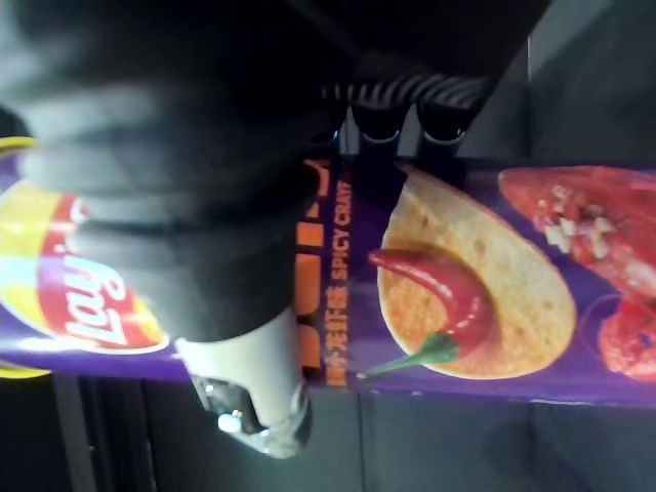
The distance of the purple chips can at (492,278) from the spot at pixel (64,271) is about 4 inches.
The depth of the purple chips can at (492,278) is 3 inches.
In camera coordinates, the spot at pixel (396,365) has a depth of 3 inches.
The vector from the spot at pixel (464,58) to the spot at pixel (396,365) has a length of 3 inches.
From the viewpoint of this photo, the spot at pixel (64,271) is 3 inches away.
